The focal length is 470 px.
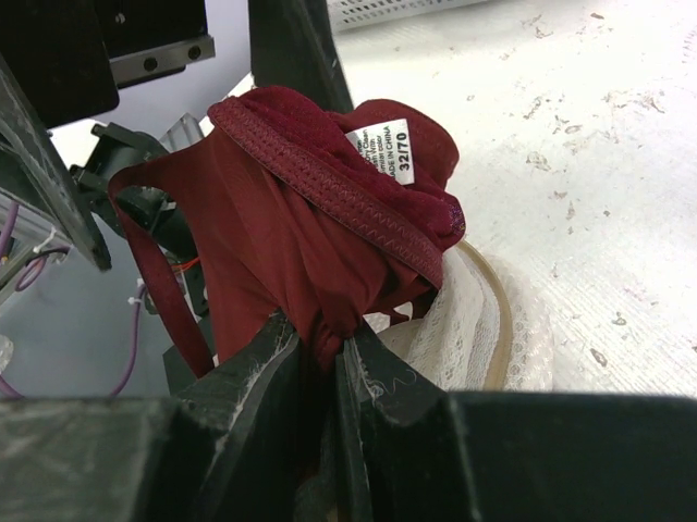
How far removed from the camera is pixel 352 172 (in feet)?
0.38

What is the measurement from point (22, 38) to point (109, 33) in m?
0.04

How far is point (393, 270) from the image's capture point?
0.12 meters

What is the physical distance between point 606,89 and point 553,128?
0.141 ft

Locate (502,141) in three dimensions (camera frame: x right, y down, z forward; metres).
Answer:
(0.118, -0.092, 0.368)

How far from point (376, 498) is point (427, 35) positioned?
50.5cm

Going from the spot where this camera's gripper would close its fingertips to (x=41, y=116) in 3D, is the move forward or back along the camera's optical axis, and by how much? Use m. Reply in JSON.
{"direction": "forward", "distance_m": 0.019}

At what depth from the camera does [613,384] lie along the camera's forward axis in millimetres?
252

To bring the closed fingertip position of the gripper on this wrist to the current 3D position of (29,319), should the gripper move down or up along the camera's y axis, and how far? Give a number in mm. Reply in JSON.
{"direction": "down", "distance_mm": 70}

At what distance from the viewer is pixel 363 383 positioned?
3.35 inches

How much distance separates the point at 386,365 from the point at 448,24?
0.47m

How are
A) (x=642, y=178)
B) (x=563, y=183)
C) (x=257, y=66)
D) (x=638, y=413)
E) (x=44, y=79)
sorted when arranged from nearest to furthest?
(x=638, y=413) < (x=44, y=79) < (x=257, y=66) < (x=642, y=178) < (x=563, y=183)

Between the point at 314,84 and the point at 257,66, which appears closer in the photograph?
the point at 314,84

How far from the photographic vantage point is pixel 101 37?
0.17 metres

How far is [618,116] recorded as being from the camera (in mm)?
325

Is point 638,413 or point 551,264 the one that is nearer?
point 638,413

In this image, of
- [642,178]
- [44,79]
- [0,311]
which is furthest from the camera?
[0,311]

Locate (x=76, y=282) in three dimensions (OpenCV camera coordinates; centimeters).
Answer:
(-39.0, 3.0, 65.7)

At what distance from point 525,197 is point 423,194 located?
236mm

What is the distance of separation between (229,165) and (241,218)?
1.5cm

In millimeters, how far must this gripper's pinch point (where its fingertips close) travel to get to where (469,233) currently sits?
222

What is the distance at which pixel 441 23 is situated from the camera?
483 millimetres

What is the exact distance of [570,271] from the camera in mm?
293

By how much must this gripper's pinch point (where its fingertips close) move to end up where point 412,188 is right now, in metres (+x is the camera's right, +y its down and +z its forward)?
(0.027, -0.037, -0.021)

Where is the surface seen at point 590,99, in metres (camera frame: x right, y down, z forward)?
(0.173, -0.116, 0.344)

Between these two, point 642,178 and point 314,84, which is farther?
point 642,178

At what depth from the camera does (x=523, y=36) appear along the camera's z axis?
16.15 inches
